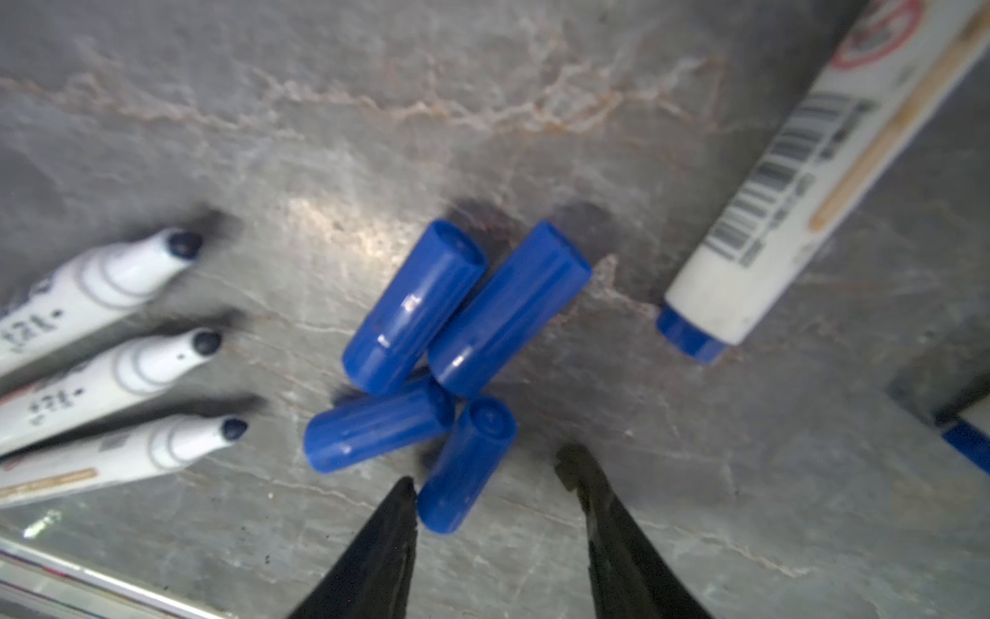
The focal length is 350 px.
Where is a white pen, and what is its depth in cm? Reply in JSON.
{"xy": [132, 372], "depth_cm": 7.7}
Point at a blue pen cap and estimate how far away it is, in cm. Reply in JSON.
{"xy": [445, 265], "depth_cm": 6.1}
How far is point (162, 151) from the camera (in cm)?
6.8
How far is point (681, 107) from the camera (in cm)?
5.7
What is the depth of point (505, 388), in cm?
8.4
